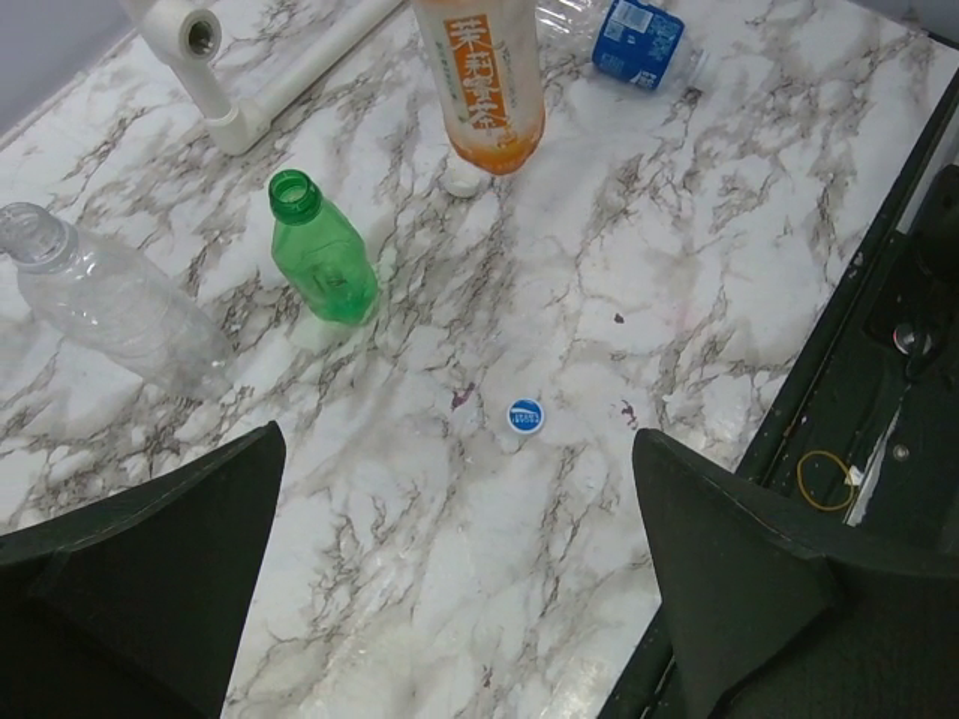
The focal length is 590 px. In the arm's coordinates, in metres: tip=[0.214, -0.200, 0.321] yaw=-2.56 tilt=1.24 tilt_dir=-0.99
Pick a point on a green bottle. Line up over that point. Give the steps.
Green bottle: at (318, 247)
Going straight down, the gripper lands at: (476, 542)
Error right in the image: about -0.101 m
Error up in the image: about 0.175 m
Image right, in the arm's axes = (cos(yaw), sin(yaw)) = (cos(-2.56), sin(-2.56)) = (-0.836, -0.549)
Image up, in the arm's axes = (-sin(yaw), cos(yaw)) = (0.549, -0.836)
Move = error right * image right + error up * image up = -0.101 * (-0.836, -0.549) + 0.175 * (0.549, -0.836) = (0.181, -0.091) m
Goal = tip + move = (0.214, -0.200) + (0.181, -0.091) = (0.395, -0.291) m
Length of the move = sqrt(0.181^2 + (-0.091)^2) = 0.203 m
Lined up before the move (within 0.02 m)? 0.203 >= 0.02, so no
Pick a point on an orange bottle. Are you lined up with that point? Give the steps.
Orange bottle: at (481, 41)
Going straight down, the gripper lands at: (476, 542)
Error right in the image: about 0.007 m
Error up in the image: about 0.234 m
Image right, in the arm's axes = (cos(yaw), sin(yaw)) = (cos(-2.56), sin(-2.56)) = (-0.836, -0.549)
Image up, in the arm's axes = (-sin(yaw), cos(yaw)) = (0.549, -0.836)
Move = error right * image right + error up * image up = 0.007 * (-0.836, -0.549) + 0.234 * (0.549, -0.836) = (0.123, -0.199) m
Goal = tip + move = (0.214, -0.200) + (0.123, -0.199) = (0.337, -0.399) m
Length of the move = sqrt(0.123^2 + (-0.199)^2) = 0.234 m
Lined up (within 0.02 m)? 0.234 >= 0.02, so no
